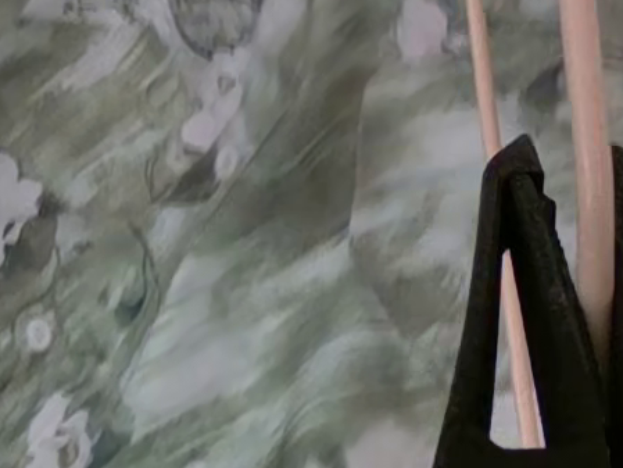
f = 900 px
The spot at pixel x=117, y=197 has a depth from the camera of 0.350 m.
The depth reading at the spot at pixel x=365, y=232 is 0.268 m.
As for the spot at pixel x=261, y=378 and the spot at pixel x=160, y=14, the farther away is the spot at pixel x=160, y=14.
